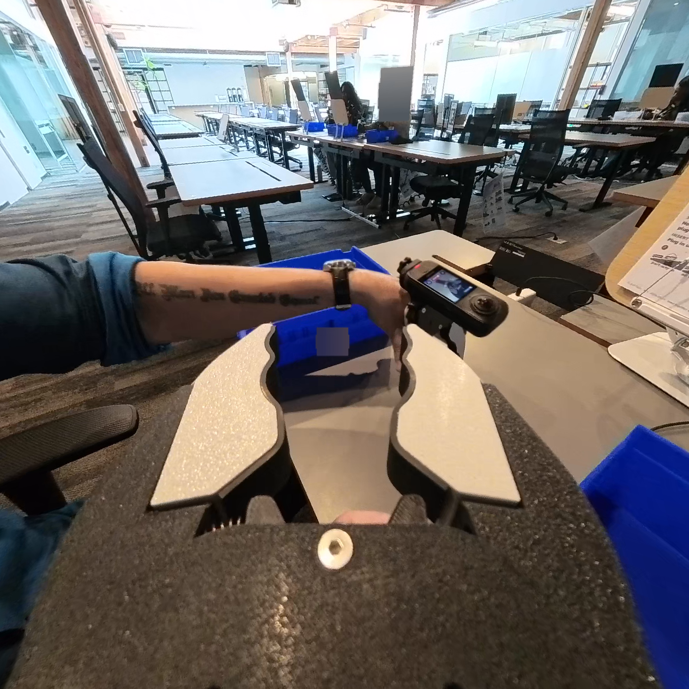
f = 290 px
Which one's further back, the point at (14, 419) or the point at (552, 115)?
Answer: the point at (552, 115)
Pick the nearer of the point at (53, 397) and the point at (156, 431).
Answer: the point at (156, 431)
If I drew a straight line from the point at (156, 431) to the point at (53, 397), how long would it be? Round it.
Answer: 7 feet
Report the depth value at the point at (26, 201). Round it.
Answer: 15 feet
